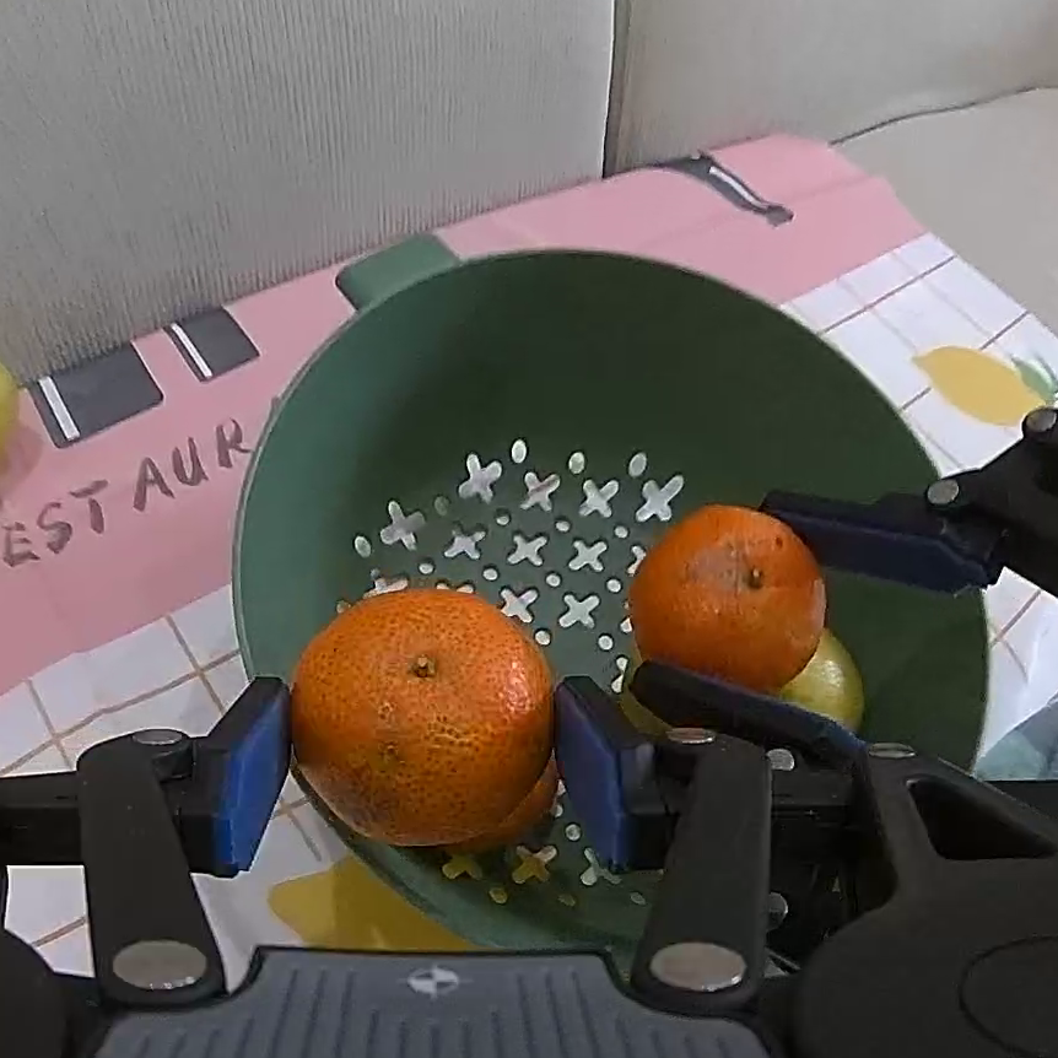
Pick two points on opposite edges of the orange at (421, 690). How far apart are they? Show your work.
True size ~ 4.1 cm
Opposite edges: (421, 589), (421, 845)
Size in the image = 845 - 589 = 256 px
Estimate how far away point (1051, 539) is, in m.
0.148
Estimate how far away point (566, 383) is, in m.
0.297
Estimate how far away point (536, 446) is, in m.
0.311
